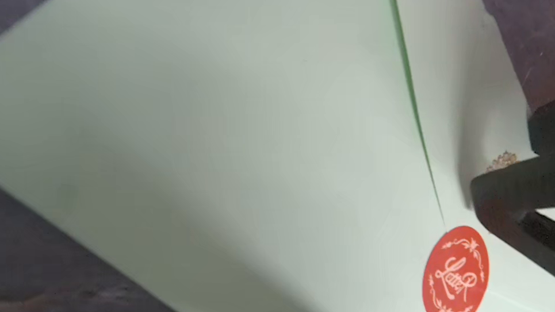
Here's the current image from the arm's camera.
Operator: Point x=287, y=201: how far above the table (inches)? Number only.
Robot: 0.0
